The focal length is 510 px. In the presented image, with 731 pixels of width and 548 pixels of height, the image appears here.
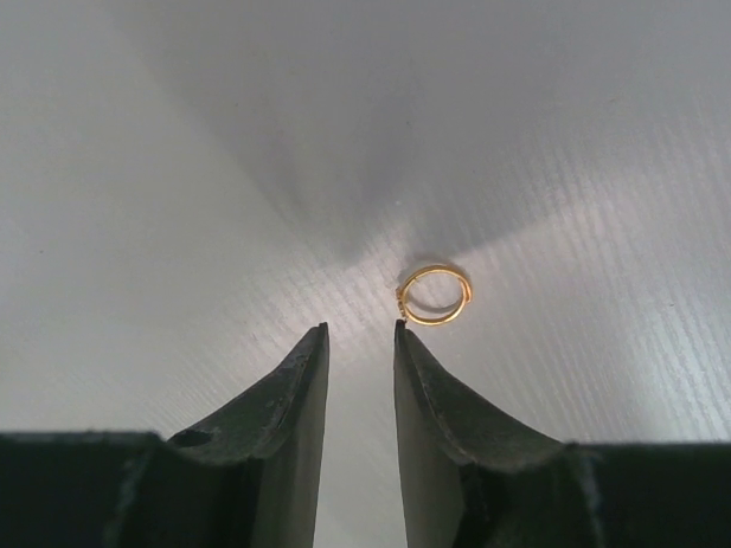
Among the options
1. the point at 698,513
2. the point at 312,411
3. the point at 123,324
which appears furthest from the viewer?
the point at 123,324

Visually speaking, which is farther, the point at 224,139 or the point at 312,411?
the point at 224,139

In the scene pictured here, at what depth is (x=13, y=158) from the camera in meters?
0.157

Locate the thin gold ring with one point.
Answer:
(436, 295)

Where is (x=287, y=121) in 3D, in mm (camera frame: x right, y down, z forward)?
(-21, -42, 140)

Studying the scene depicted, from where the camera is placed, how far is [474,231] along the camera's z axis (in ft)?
0.490

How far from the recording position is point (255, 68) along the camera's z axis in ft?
0.436

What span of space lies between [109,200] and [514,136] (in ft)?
0.405

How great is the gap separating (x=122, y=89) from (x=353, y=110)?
65mm

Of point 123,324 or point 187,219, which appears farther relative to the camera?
point 123,324

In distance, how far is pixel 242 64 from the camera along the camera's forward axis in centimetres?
13.3

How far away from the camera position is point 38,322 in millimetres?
193

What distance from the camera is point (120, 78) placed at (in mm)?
139

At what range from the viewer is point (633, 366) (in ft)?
0.550

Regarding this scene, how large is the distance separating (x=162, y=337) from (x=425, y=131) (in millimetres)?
122

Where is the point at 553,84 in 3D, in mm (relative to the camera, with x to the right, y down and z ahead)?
(46, -47, 126)

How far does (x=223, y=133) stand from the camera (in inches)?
5.66

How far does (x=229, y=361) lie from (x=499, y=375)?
9.9 cm
